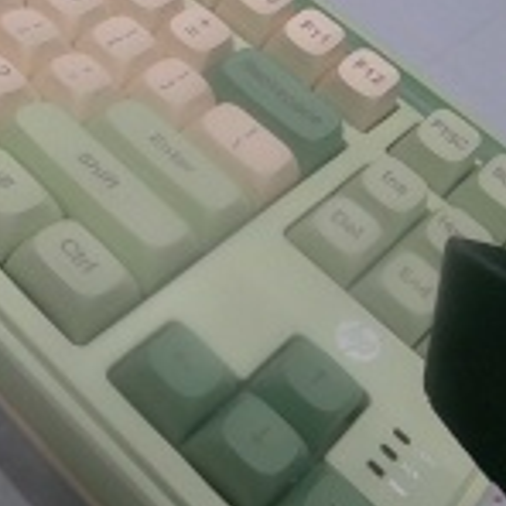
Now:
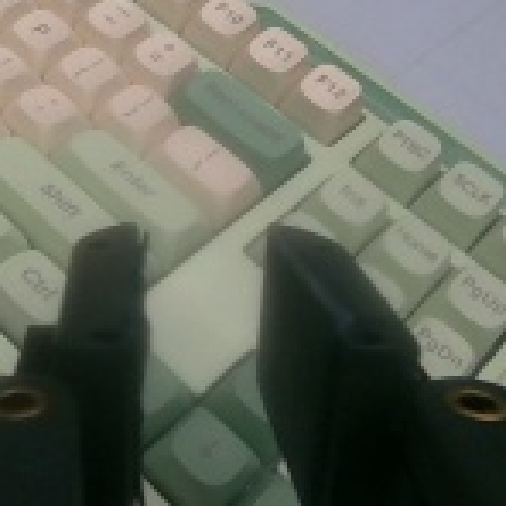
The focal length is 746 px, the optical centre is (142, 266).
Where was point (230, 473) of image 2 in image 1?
[283, 462]
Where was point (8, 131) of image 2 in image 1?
[40, 96]
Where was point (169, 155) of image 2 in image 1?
[207, 131]
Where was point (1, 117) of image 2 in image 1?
[33, 82]
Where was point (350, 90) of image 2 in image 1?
[389, 76]
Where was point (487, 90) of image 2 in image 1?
[501, 91]
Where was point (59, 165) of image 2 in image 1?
[94, 136]
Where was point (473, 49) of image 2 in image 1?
[487, 50]
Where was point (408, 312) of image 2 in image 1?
hidden
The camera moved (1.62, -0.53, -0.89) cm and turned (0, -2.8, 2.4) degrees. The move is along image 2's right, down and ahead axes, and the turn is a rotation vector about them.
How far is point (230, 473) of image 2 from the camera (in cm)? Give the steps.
Same point in image 1: (283, 462)
Lens distortion: small
Corrected for the turn = (283, 462) rotated by (0, 2.8, -2.4) degrees = (329, 457)
Disparity in x = 329 - 230 = 99 px
Pixels from centre = 329 - 142 = 187 px
Depth = (focal length * move right - pixels from centre * move ahead) / disparity = (746 * 1.62 - 187 * (-0.89)) / 99 = (1208.52 - (-166.43)) / 99 = 1374.95 / 99 = 13.9 cm
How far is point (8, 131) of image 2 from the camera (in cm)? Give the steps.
Same point in image 1: (40, 96)
Lens distortion: small
Corrected for the turn = (40, 96) rotated by (0, 2.8, -2.4) degrees = (70, 101)
Disparity in x = 70 - 8 = 62 px
Pixels from centre = 70 - 142 = -72 px
Depth = (focal length * move right - pixels from centre * move ahead) / disparity = (746 * 1.62 - (-72) * (-0.89)) / 62 = (1208.52 - 64.08) / 62 = 1144.44 / 62 = 18.5 cm
